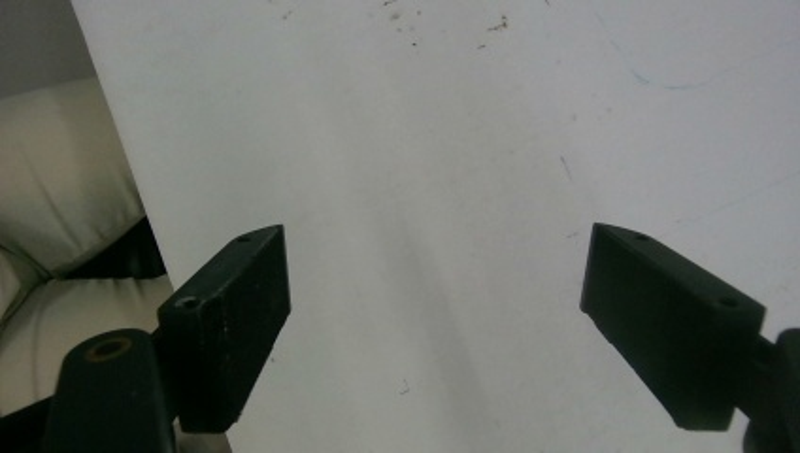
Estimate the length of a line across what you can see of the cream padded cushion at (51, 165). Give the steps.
Actual size ≈ 17.0 cm
Opposite edges: (27, 94), (83, 260)
Size in pixels = √((83 − 27)² + (260 − 94)²) = 175 px
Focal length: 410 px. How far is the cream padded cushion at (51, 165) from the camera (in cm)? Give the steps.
Depth = focal length × actual size / size in pixels = 410 × 17.0 / 175 = 39.8 cm
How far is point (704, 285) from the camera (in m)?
0.071
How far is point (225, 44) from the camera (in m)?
0.252
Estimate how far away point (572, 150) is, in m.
0.240
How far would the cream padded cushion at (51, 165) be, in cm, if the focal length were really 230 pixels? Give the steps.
Depth = focal length × actual size / size in pixels = 230 × 17.0 / 175 = 22.3 cm
